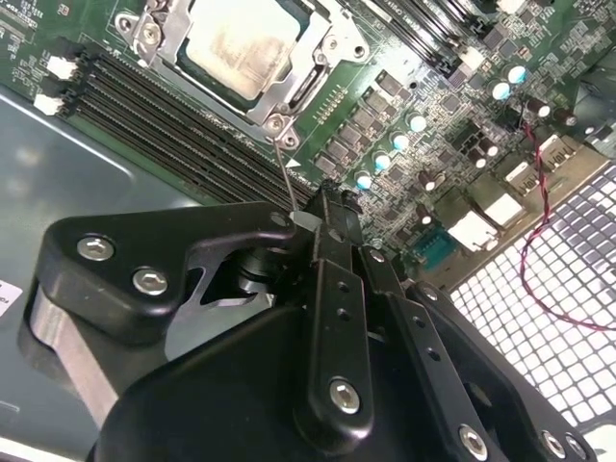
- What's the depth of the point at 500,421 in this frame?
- 3.4 in
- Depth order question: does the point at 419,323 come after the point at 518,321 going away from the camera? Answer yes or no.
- No
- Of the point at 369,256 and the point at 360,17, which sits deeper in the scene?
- The point at 360,17
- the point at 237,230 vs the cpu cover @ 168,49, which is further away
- The cpu cover @ 168,49
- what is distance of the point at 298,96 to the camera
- 7.4 in
